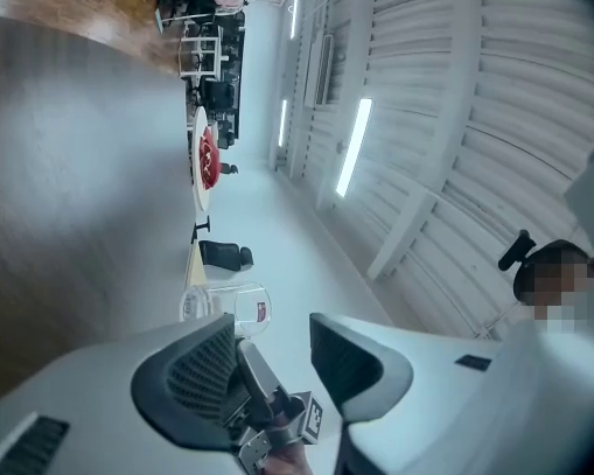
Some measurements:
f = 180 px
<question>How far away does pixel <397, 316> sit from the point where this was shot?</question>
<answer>204.3cm</answer>
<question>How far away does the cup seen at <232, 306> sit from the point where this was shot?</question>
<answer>20.2cm</answer>
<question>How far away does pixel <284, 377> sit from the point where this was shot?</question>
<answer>143.9cm</answer>
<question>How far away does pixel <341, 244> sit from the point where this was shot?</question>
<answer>296.7cm</answer>
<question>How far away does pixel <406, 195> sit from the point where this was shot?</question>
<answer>214.1cm</answer>
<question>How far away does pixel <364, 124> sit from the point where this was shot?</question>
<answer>178.8cm</answer>
